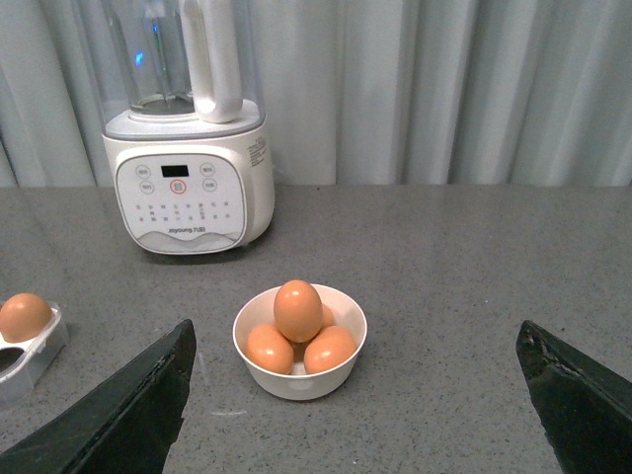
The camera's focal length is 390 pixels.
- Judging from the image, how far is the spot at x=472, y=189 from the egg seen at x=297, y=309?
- 0.520 m
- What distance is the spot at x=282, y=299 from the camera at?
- 0.336 m
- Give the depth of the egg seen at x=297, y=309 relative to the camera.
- 0.331 m
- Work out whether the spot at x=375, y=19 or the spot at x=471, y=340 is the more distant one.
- The spot at x=375, y=19
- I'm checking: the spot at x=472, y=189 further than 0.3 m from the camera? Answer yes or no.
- Yes
